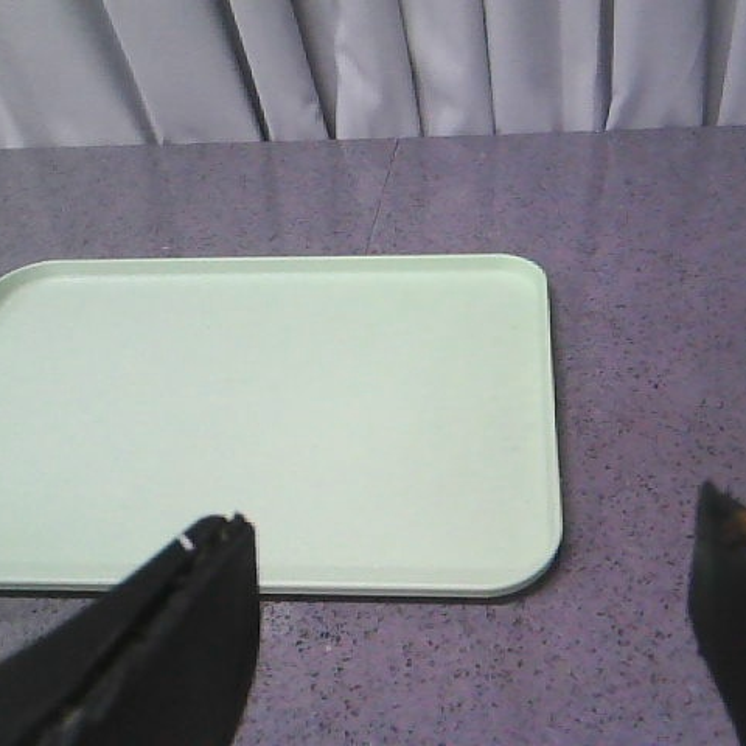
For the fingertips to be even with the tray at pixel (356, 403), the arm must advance 29 centimeters.
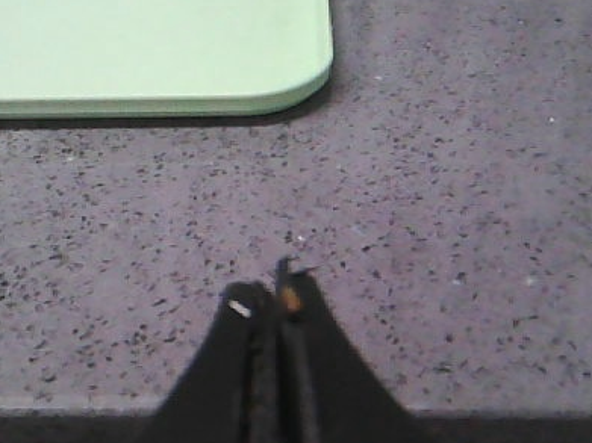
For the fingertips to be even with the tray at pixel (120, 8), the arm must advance 28 centimeters.
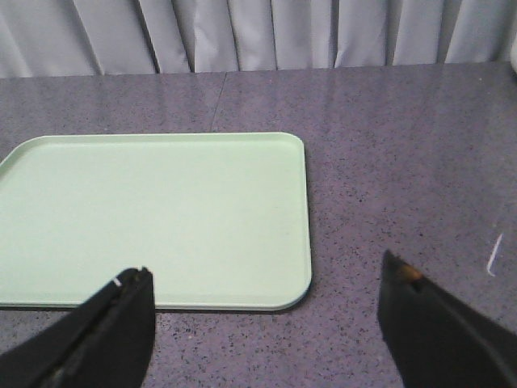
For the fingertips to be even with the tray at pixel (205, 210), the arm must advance 29 centimeters.
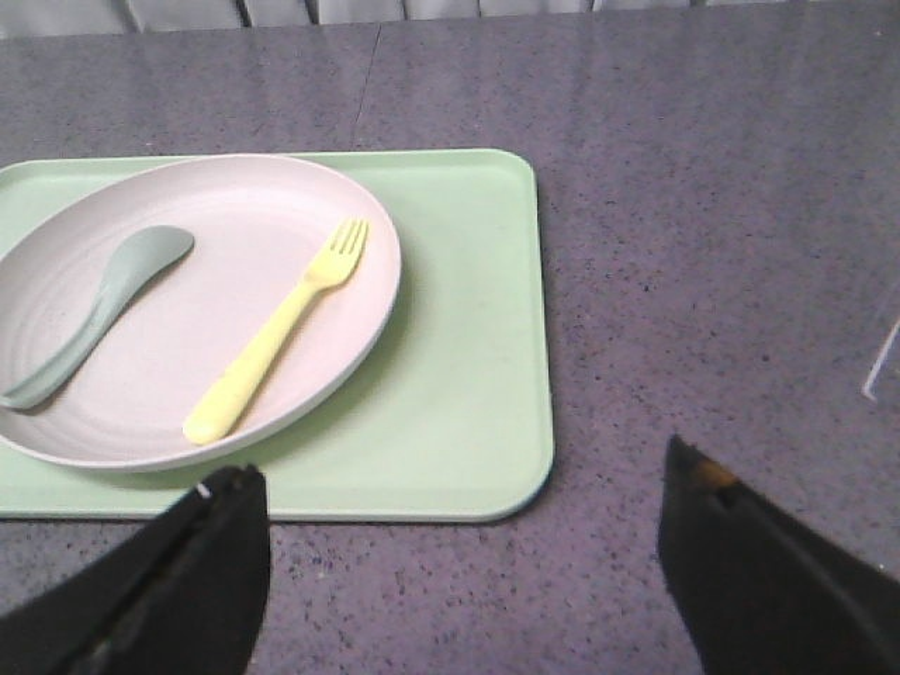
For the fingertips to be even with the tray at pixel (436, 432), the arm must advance 19 centimeters.
